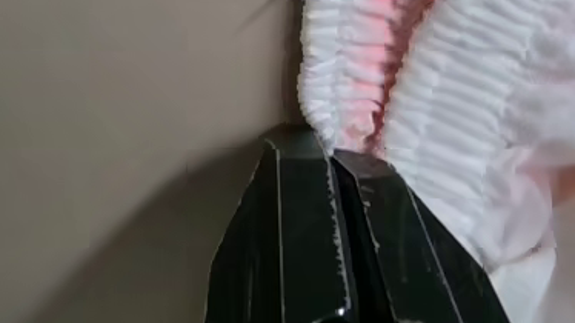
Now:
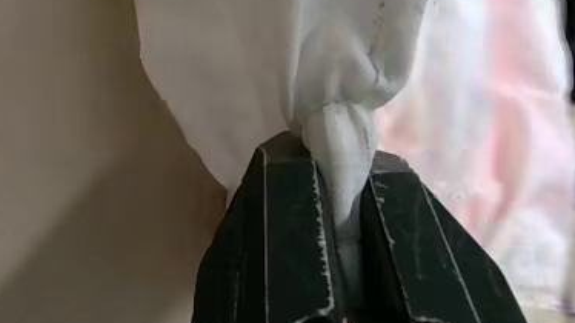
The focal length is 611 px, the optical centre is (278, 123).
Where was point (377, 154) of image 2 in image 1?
moved
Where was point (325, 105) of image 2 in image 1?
moved
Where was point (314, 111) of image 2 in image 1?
moved
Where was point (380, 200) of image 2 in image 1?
on the gripper
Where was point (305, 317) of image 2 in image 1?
on the gripper
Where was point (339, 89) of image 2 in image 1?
moved
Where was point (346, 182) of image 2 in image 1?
moved
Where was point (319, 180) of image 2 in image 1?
on the gripper
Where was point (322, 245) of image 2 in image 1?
on the gripper
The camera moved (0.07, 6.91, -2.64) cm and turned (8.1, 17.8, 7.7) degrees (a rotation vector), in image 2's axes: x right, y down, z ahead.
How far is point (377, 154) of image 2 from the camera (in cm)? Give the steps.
In image 1: it moved, so can't triangulate
Depth by eye ≈ 8.2 cm
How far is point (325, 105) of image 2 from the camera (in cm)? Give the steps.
In image 1: it moved, so can't triangulate
Depth by eye ≈ 7.9 cm
